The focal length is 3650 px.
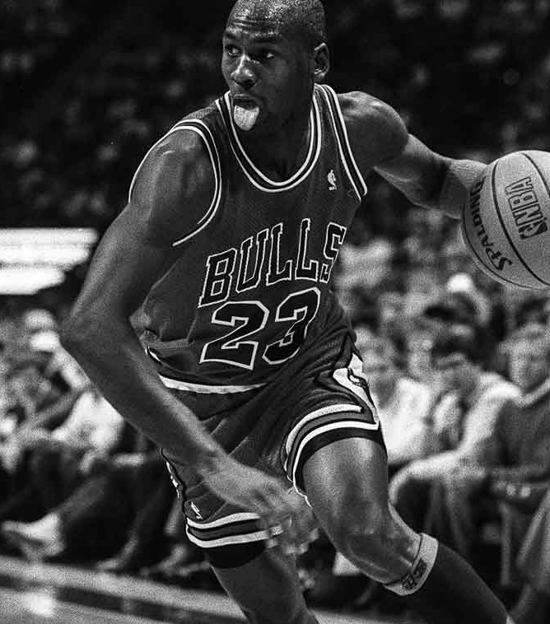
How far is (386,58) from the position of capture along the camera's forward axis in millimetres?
36835

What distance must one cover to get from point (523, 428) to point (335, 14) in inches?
949

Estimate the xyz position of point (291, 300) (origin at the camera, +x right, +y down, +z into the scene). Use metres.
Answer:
(0.04, -0.03, 8.46)

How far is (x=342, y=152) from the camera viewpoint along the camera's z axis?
8.63m

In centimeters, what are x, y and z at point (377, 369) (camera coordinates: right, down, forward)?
(49, 27, 1735)

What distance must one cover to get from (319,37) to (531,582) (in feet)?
20.1

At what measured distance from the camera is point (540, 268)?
9.06m

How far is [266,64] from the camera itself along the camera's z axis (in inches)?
320

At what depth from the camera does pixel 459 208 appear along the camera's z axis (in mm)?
9396

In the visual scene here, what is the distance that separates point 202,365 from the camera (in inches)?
338

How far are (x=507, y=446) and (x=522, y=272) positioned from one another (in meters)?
6.37

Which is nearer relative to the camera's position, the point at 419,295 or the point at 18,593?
the point at 18,593

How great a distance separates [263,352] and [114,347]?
1.12 m

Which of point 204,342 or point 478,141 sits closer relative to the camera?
point 204,342

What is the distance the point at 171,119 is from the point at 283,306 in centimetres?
3185

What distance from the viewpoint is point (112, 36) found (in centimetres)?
4626

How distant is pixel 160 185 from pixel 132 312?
33cm

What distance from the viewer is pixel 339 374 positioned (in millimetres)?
8542

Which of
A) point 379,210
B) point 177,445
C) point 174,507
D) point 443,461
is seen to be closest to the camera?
point 177,445

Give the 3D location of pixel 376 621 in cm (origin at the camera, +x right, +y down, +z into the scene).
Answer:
(45, 136, 1601)

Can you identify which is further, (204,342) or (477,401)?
(477,401)

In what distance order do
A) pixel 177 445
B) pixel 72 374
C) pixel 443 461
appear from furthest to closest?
pixel 72 374 → pixel 443 461 → pixel 177 445

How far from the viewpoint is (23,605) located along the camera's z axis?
16922 mm
